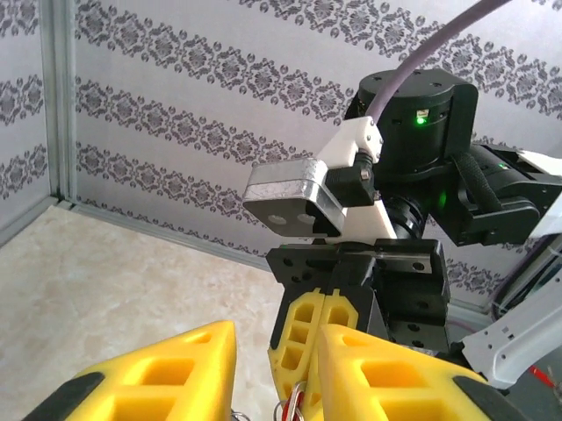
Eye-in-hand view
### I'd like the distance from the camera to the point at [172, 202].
~76.0 cm

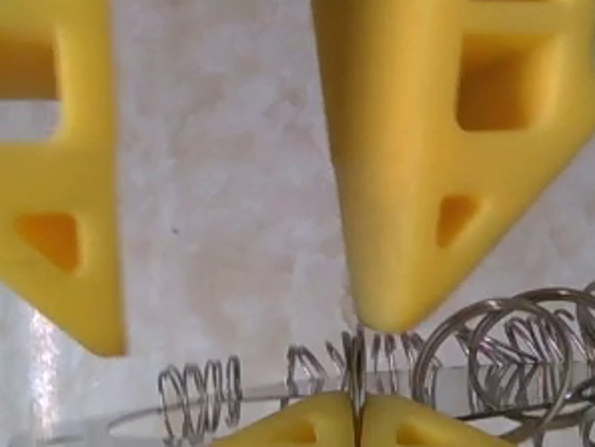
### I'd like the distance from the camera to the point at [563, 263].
~44.3 cm

